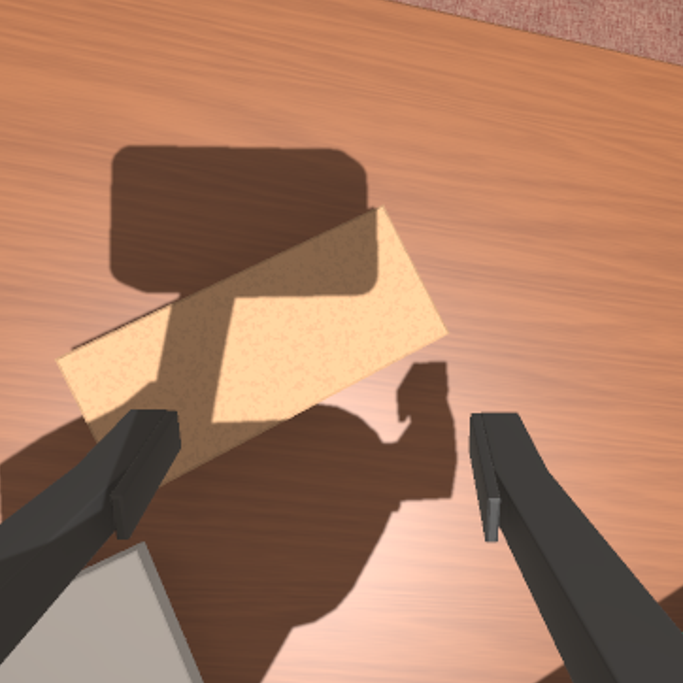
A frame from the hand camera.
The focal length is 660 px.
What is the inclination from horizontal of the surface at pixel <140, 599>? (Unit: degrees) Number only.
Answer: 0
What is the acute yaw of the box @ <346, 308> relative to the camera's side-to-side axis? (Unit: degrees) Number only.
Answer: 27
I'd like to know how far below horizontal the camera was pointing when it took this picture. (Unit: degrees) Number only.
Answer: 84
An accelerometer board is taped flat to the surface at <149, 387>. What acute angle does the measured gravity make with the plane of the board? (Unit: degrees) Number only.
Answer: 90
